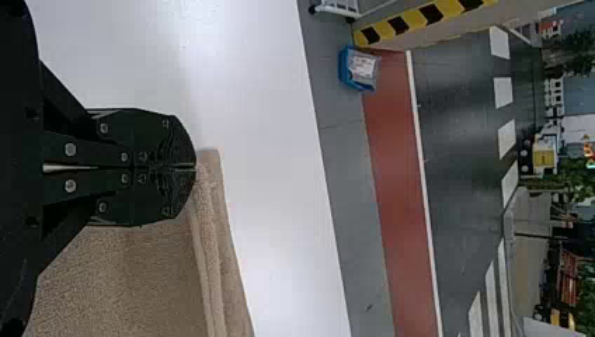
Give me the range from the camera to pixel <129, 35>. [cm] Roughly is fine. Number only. 27
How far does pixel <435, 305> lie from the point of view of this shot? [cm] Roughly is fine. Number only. 298
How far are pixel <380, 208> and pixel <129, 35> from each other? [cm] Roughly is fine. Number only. 211
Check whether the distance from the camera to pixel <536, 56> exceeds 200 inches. Yes.
